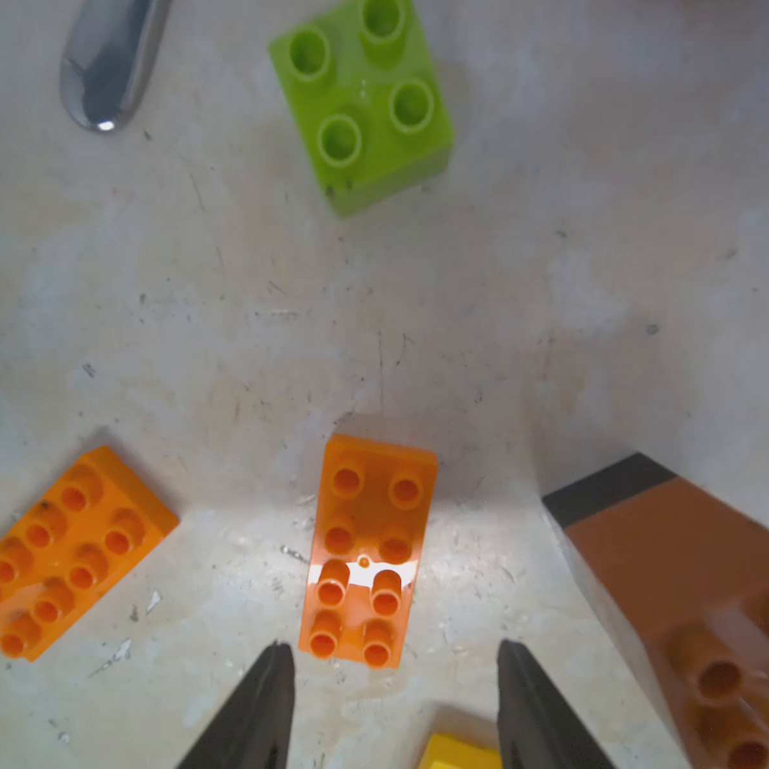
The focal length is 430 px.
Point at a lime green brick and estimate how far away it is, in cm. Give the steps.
Pixel: (353, 62)
Endpoints: (297, 127), (435, 75)
Size in pixels = √((435 − 297)² + (127 − 75)²) = 147 px
True size ≈ 3.2 cm
Distance = focal length × true size ÷ size in pixels = 430 × 3.2 ÷ 147 = 9.4 cm
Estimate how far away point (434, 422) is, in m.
0.128
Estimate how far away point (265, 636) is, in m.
0.145
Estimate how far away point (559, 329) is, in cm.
12.1
